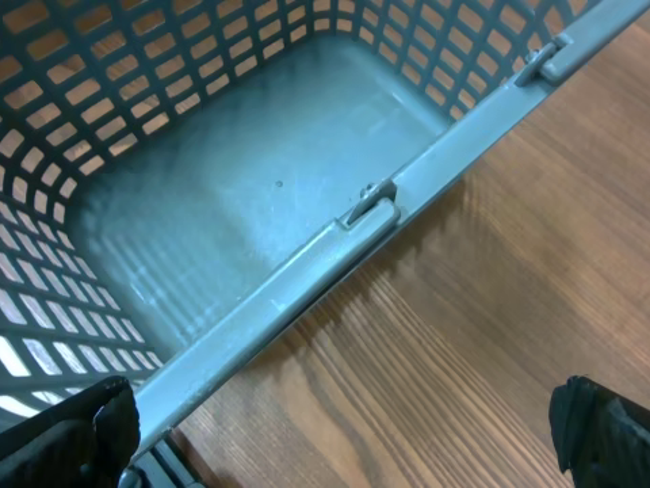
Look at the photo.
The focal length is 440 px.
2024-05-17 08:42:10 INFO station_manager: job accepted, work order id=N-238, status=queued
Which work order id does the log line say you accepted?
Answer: The work order id is N-238.
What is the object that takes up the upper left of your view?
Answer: It is a blue-grey plastic basket with a lattice of holes in its sides.
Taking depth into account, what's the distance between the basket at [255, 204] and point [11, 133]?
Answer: 0.213 m.
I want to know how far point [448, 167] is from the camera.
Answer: 0.178 m.
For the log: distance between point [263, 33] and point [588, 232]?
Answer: 0.410 m.
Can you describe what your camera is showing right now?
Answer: An empty blue-grey plastic basket sits on a brown wood-grain surface, with dark gripper fingers showing at the bottom corners of the view.
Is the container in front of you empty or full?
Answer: It's empty.
